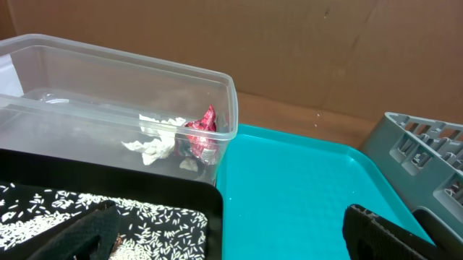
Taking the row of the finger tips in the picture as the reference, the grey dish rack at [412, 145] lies above it.
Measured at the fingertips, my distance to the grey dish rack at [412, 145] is 441 mm.
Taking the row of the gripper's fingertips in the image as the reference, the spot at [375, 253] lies below it.
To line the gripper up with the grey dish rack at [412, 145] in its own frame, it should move 314 mm right and 129 mm down.
